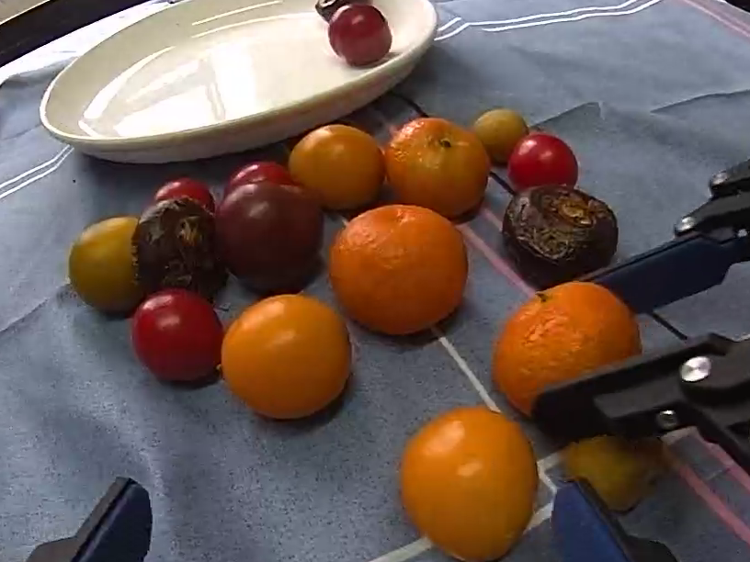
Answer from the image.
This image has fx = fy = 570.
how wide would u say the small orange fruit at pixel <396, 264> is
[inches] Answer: 1.7 inches
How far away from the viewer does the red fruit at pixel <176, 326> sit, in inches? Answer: 7.0 inches
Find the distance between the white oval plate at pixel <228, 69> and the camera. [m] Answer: 0.347 meters
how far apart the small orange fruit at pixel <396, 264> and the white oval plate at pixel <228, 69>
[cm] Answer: 25.6 centimeters
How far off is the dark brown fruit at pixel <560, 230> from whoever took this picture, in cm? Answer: 18.6 centimeters
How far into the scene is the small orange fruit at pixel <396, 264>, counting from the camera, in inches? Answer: 6.7 inches
